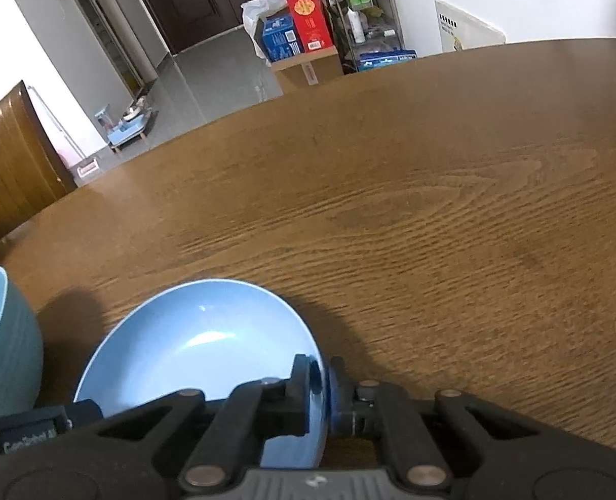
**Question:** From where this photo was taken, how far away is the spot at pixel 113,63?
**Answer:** 2677 millimeters

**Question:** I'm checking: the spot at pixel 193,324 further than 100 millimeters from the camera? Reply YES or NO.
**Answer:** YES

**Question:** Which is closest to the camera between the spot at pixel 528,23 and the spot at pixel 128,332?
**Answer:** The spot at pixel 128,332

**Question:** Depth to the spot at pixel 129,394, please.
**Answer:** 171 millimeters

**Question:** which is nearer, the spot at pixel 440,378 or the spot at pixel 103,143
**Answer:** The spot at pixel 440,378

